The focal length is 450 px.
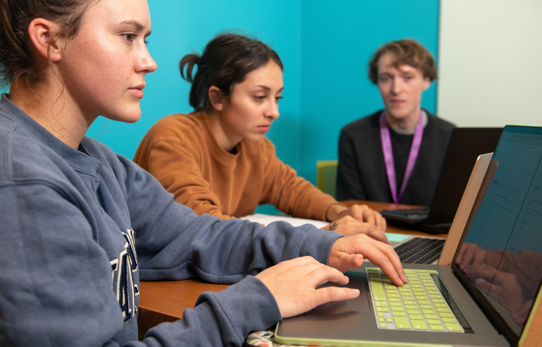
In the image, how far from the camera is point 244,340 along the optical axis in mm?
574

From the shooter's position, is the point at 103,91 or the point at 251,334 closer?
the point at 251,334

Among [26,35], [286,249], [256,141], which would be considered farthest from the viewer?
[256,141]

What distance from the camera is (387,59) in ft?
7.89

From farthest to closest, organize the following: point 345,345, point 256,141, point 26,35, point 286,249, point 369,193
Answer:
point 369,193 > point 256,141 > point 286,249 > point 26,35 > point 345,345

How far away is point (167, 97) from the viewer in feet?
6.75

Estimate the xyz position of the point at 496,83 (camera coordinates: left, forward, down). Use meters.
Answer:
(-1.27, 2.56, -0.51)

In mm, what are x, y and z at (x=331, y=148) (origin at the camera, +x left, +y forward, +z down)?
(-426, 3182, -178)

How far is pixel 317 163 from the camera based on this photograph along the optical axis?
9.13 ft

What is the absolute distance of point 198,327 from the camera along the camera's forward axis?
1.86 feet

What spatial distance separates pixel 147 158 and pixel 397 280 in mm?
952

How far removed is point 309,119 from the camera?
128 inches

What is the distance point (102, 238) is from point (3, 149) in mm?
190

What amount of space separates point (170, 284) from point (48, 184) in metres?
0.39

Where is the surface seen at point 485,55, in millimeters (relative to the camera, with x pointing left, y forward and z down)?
(-1218, 2578, -667)

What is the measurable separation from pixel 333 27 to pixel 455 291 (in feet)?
8.65

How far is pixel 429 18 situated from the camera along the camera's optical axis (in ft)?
8.91

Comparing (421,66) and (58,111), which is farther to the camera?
(421,66)

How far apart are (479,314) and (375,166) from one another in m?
1.77

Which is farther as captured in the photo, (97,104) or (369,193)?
(369,193)

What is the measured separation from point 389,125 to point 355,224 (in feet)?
4.74

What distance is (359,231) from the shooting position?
3.50ft

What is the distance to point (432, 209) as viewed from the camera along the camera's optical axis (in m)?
1.26
